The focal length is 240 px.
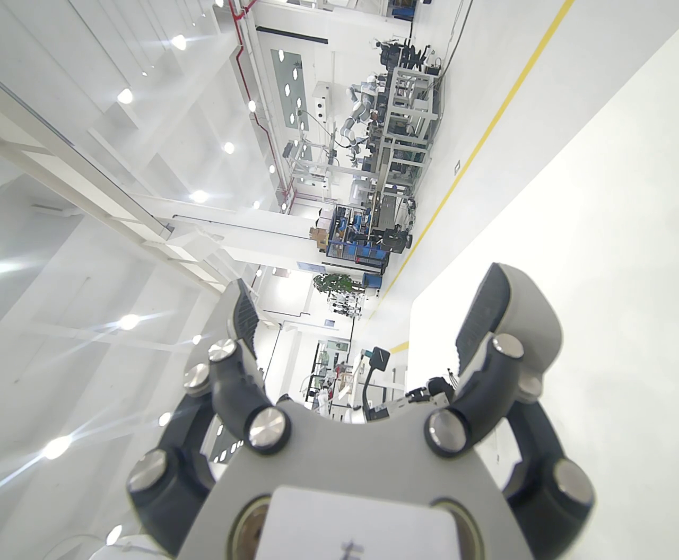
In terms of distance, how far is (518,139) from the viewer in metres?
1.60

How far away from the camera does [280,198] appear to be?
668.7 cm

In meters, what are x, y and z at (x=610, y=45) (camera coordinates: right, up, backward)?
(1.115, 0.965, -1.038)

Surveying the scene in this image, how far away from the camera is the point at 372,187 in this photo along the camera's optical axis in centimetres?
435.3

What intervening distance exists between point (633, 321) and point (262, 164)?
7166mm

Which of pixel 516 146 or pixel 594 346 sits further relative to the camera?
pixel 516 146

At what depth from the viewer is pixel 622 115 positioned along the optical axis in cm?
24.5

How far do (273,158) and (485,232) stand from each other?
279.16 inches

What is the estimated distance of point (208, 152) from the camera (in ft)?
16.11

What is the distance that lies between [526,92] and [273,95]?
6.46 m

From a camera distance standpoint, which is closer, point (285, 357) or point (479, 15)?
point (479, 15)

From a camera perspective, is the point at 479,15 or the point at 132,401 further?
the point at 132,401

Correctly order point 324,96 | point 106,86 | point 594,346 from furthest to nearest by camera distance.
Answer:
point 324,96, point 106,86, point 594,346

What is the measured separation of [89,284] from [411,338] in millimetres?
5345

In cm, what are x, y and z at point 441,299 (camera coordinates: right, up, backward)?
(22.4, -10.2, -64.7)

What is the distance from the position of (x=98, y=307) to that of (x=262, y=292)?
355.4 cm

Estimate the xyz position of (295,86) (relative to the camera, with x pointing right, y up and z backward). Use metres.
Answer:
(-1.630, 4.468, -5.983)

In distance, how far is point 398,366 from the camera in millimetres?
3242

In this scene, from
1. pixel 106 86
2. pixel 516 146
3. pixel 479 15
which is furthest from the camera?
pixel 106 86

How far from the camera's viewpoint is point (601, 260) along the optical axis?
0.795 ft

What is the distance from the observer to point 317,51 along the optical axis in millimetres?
5441

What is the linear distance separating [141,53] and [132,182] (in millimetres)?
1845

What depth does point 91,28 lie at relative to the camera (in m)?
2.81
